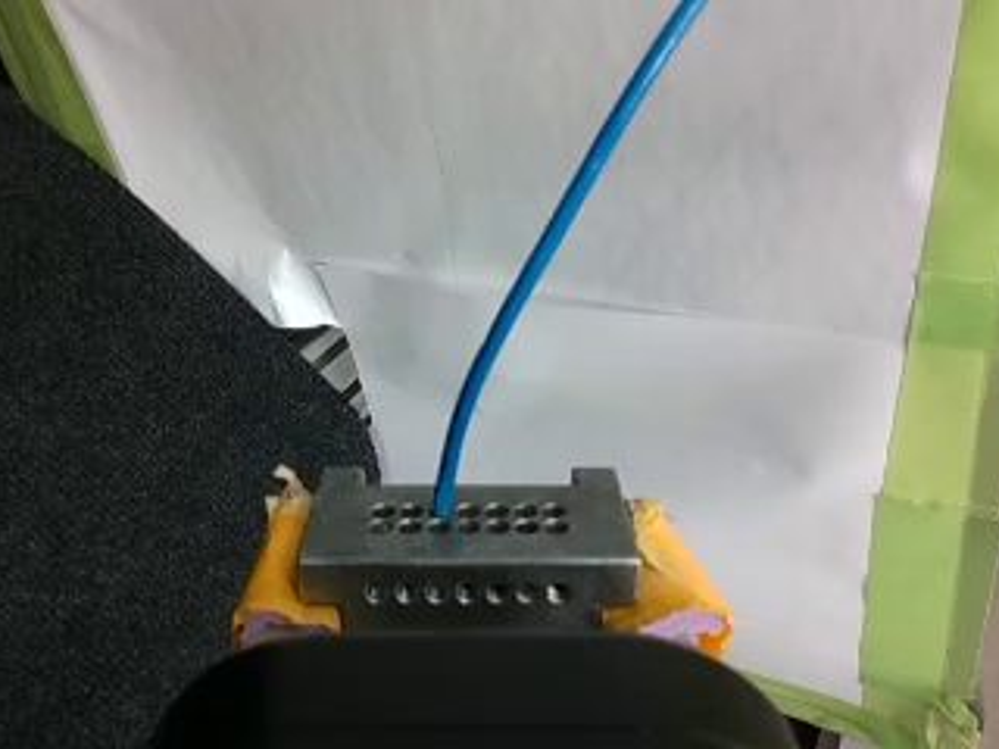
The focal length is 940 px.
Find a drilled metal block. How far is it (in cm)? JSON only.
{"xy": [522, 566], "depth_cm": 11.6}
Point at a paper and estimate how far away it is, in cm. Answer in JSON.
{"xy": [735, 413], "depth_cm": 36.4}
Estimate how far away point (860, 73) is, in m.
0.274
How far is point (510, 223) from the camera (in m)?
0.382
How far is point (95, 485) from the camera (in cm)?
40.8
